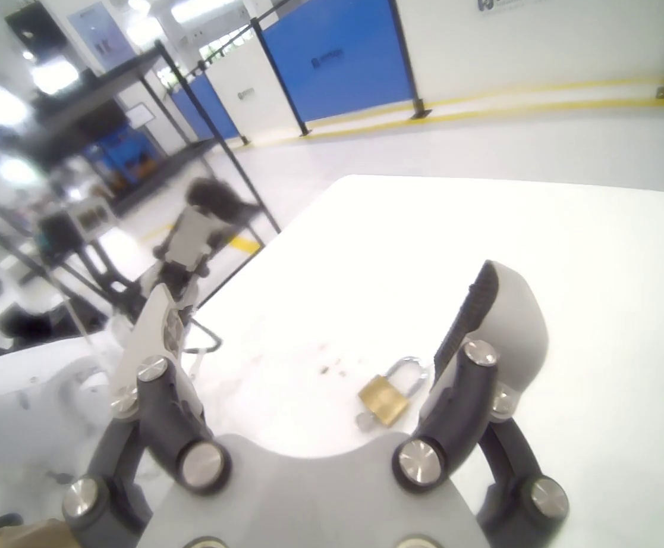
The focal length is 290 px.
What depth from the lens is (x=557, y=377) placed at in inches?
10.08

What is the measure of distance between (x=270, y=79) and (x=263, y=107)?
1.312 feet

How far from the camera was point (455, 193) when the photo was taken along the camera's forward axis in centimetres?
48.6

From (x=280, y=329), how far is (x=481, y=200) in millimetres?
372

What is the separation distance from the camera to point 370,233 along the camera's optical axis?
51.1 centimetres

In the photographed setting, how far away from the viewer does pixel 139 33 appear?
11.452 ft

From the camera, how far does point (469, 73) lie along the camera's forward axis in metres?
1.910

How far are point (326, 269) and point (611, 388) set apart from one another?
37.6 cm

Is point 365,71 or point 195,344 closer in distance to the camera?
point 195,344

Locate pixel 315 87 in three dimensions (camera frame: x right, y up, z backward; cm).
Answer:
(-16.1, 178.3, -267.2)

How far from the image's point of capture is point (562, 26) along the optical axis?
1.418 meters

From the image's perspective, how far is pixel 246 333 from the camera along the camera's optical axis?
47.0cm

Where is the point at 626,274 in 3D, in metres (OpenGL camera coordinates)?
(0.303, -0.001, -0.284)

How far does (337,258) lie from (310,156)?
8.037ft

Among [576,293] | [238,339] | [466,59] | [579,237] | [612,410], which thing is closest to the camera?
[612,410]

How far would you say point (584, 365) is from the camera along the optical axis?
9.91 inches

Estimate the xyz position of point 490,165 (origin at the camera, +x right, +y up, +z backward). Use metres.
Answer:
(0.836, 0.572, -1.509)

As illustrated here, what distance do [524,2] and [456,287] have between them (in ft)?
6.730

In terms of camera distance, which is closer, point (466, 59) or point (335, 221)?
point (335, 221)

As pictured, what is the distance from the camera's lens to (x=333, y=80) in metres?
2.539

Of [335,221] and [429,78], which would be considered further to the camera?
[429,78]

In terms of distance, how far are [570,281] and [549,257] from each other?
40mm

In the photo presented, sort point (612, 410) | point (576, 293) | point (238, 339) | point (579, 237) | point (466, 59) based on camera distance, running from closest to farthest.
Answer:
point (612, 410) → point (576, 293) → point (579, 237) → point (238, 339) → point (466, 59)
